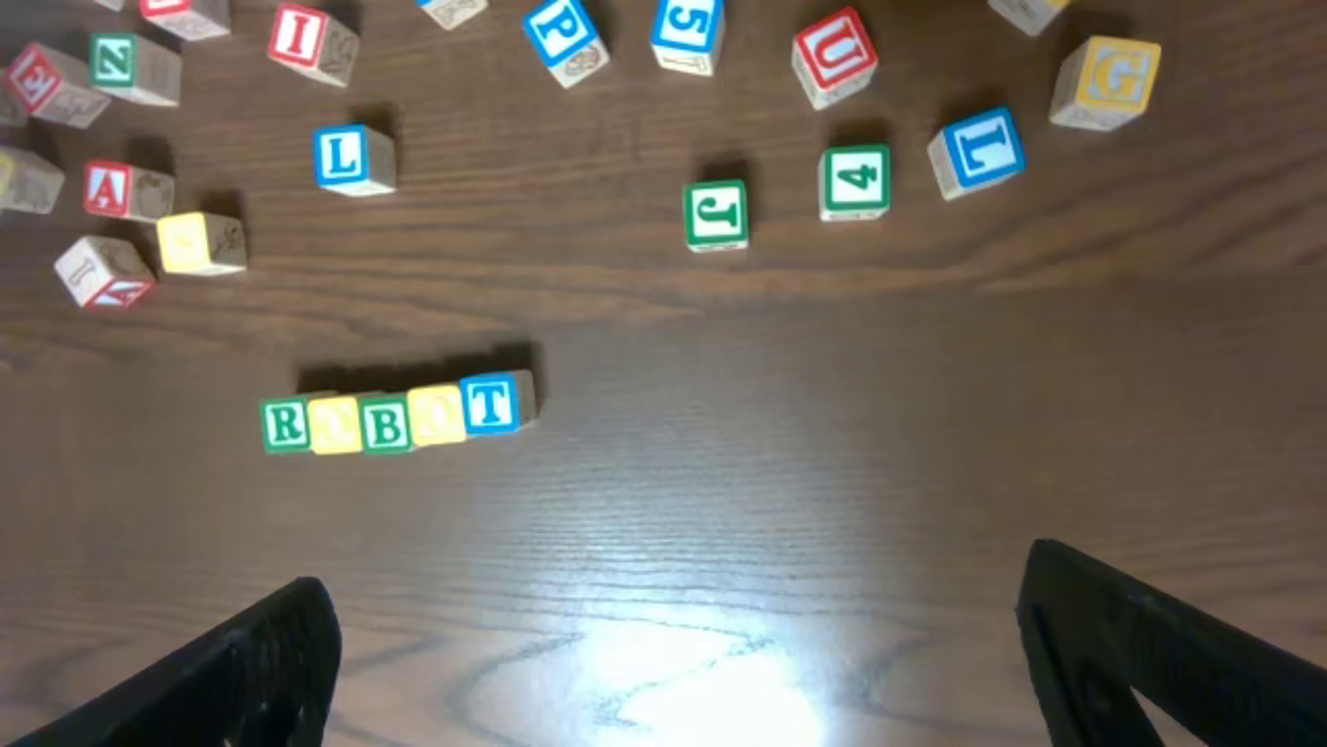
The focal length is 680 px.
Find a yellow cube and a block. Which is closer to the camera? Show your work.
Yellow cube: at (436, 401), depth ~ 35.7 cm
Block: at (975, 152), depth ~ 30.9 cm
Comparison: 30.9 < 35.7
Closer to the camera: block
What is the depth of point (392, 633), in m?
0.41
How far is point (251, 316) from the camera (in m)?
0.41
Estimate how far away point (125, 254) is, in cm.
39.9
